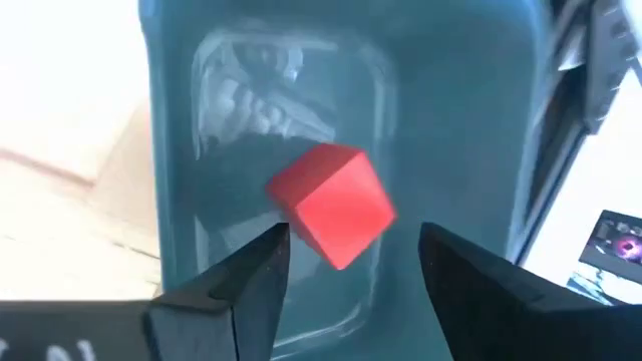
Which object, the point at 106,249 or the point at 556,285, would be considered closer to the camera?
the point at 556,285

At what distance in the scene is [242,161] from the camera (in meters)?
0.120

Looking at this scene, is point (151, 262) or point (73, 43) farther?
point (151, 262)

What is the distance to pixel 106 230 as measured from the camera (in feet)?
0.353

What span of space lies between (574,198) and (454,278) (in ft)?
0.743

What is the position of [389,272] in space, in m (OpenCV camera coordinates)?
(0.030, 0.042, 0.155)

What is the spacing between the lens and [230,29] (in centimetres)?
10.7

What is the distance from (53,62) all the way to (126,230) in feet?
0.177

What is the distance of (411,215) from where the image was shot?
142 millimetres

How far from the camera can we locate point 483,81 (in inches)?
4.27

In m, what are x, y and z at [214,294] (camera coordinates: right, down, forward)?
(-0.021, 0.021, 0.061)

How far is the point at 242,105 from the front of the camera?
11.5cm

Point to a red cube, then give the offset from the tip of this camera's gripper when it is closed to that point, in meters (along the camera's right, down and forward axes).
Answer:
[333,205], offset (-0.008, -0.011, -0.001)

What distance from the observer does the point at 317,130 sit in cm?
13.0

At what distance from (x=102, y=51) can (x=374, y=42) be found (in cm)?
9.0

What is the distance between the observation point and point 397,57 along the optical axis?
12.6 cm

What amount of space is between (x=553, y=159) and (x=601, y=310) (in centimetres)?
18.0

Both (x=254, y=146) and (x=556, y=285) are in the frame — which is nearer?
(x=556, y=285)
